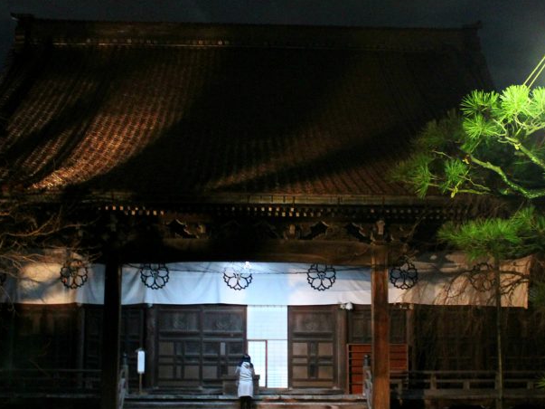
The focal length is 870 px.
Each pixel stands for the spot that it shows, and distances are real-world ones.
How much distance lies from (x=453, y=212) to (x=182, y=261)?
542cm

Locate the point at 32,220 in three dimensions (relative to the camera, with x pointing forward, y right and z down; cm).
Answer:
(1500, -416, 27)

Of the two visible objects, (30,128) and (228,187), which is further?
(30,128)

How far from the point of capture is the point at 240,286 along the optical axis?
66.8ft

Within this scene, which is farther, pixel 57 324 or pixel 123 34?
pixel 123 34

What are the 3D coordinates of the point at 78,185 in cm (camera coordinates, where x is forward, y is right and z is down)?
(1644, -368, -37)

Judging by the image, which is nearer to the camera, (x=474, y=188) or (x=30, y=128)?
(x=474, y=188)

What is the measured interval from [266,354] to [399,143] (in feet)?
23.4

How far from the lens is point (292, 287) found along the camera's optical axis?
22.0 meters

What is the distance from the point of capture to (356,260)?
17.5 meters

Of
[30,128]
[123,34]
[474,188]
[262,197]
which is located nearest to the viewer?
[474,188]

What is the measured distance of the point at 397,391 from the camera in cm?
1864

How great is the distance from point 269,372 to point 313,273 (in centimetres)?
322

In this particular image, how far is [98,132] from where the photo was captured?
1986cm

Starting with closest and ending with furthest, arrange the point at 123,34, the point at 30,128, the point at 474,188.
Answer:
1. the point at 474,188
2. the point at 30,128
3. the point at 123,34

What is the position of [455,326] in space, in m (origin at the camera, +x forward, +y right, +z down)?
(20.66, 4.34, 2.88)

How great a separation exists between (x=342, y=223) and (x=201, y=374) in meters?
7.43

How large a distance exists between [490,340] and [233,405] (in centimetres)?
623

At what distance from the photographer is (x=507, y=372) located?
18591mm

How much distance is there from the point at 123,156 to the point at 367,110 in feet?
21.7

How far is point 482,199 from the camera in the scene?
14.4 metres

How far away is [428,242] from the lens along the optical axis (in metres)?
17.3

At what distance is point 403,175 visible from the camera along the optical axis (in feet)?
38.9
